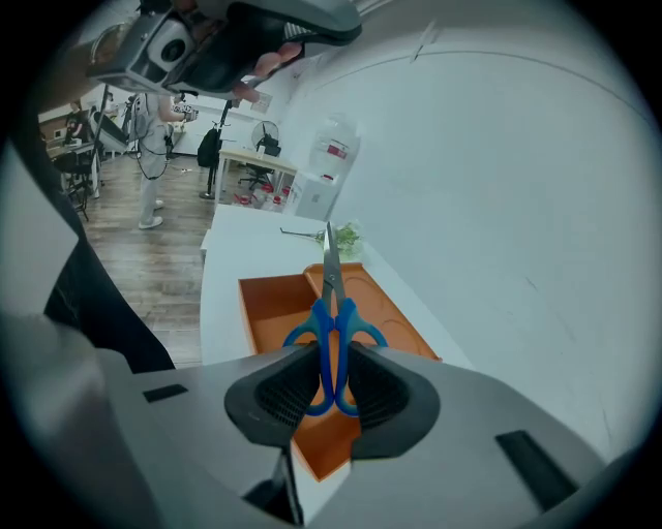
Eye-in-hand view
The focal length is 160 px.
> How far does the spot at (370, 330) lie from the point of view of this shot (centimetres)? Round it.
11 cm.
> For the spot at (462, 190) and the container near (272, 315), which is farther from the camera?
The spot at (462, 190).
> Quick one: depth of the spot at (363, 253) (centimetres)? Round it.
58 cm.
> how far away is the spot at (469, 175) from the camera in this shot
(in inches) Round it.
19 in.
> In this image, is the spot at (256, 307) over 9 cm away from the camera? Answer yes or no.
Yes.
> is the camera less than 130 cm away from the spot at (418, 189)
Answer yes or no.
Yes.
